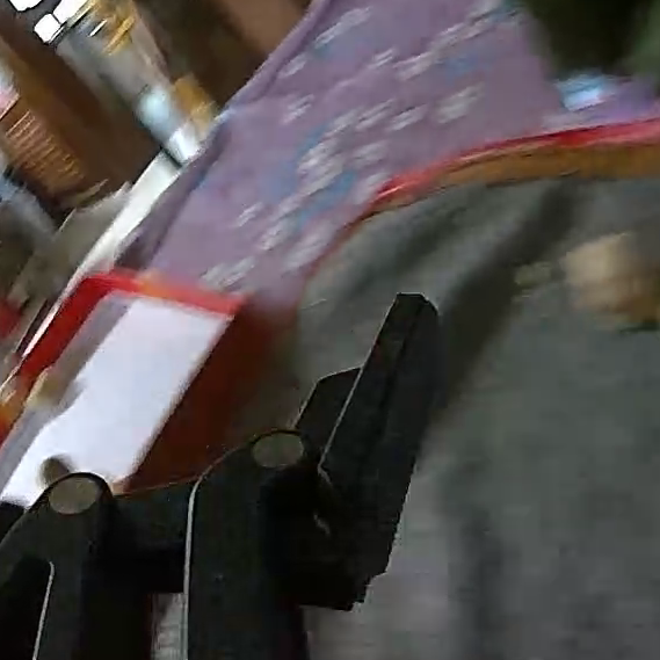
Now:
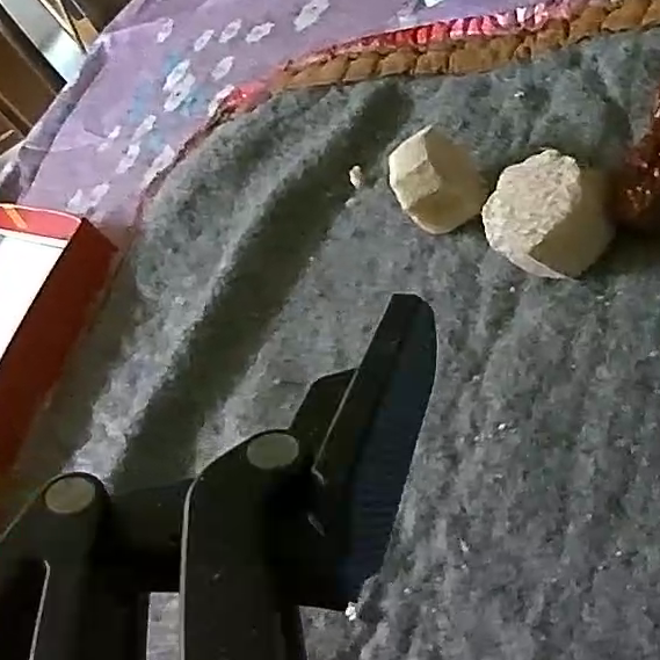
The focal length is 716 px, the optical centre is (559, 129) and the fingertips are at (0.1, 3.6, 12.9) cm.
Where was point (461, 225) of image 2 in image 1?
[641, 322]
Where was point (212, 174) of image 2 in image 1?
[379, 263]
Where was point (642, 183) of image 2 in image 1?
out of view
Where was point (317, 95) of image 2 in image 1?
[486, 192]
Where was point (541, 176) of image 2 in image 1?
out of view
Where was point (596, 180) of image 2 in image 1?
out of view
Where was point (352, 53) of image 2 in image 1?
[519, 153]
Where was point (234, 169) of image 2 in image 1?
[403, 260]
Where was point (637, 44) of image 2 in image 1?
out of view
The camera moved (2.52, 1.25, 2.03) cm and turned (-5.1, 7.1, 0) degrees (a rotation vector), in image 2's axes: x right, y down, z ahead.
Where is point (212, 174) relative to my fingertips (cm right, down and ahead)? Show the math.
In image 1: (379, 263)
Lens distortion: too large to triangulate
Estimated depth ≈ 24.9 cm
Right of the camera ≈ -13.2 cm
Down from the camera ≈ 1.7 cm
Offset = (right, down, depth) − fingertips = (-13.2, 1.7, 24.9) − (0.1, 3.6, 12.9) = (-13.3, -1.9, 12.0) cm
Is that point where the fingertips would close? no
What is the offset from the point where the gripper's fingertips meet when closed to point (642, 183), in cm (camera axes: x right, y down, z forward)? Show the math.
In image 1: out of view, so can't triangulate
Estimated depth ≈ 15.4 cm
Right of the camera = (x − centre x) × depth ÷ focal length = (642 − 559) × 15.4 ÷ 716 = 1.8 cm
Down from the camera = (y − centre y) × depth ÷ focal length = (183 − 129) × 15.4 ÷ 716 = 1.2 cm
Offset = (right, down, depth) − fingertips = (1.8, 1.2, 15.4) − (0.1, 3.6, 12.9) = (1.7, -2.4, 2.5) cm
Is that point where the fingertips would close? no
